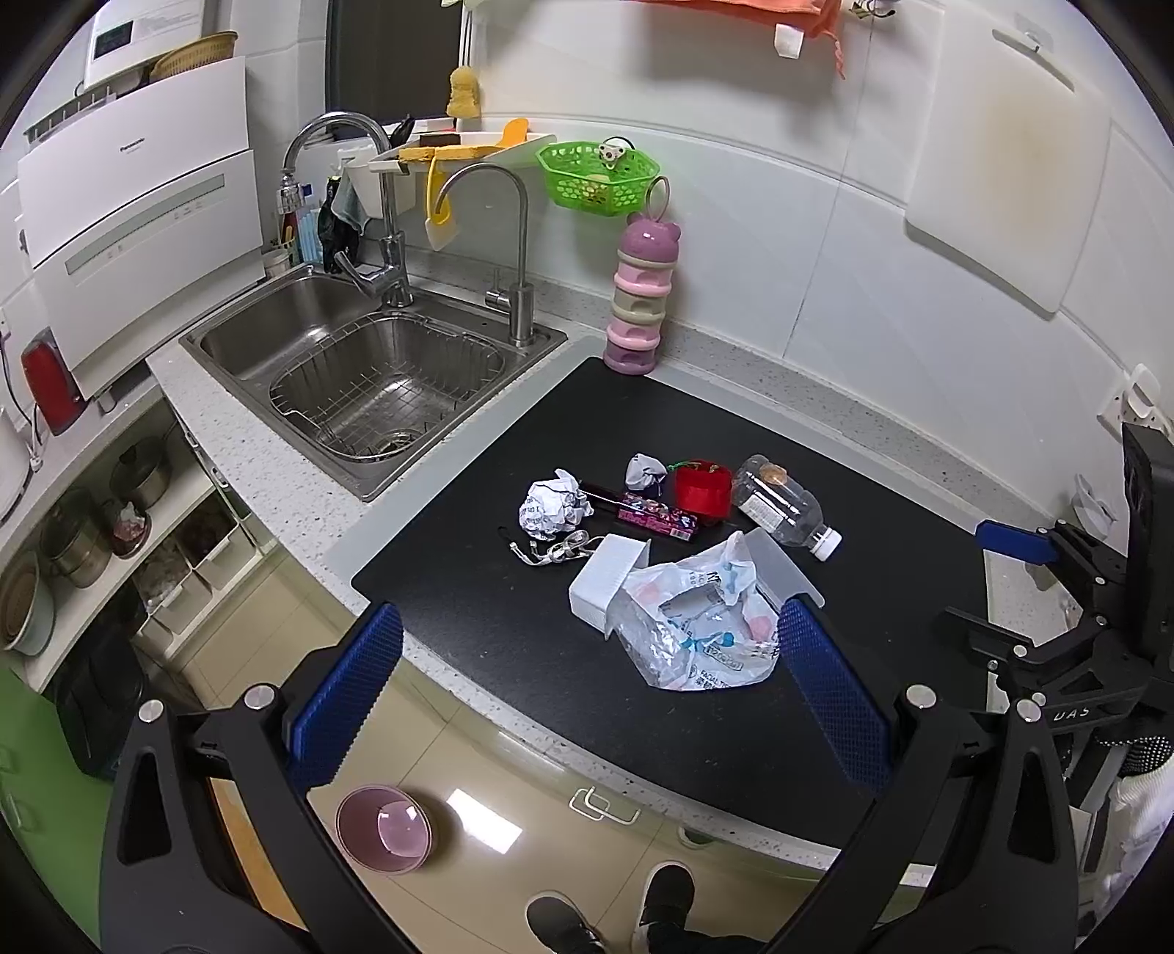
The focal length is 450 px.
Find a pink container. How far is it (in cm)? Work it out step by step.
Location: (629, 336)
Endpoints: (606, 331), (659, 340)
Size in pixels = sqrt((659 - 606)^2 + (340 - 331)^2) = 54 px
Real size ≈ 7.3 cm
Distance from the camera = focal length * real size / size in pixels = 450 * 7.3 / 54 = 60.8 cm
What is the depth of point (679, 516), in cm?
42.5
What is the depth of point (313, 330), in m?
0.90
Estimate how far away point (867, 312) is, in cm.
46.8
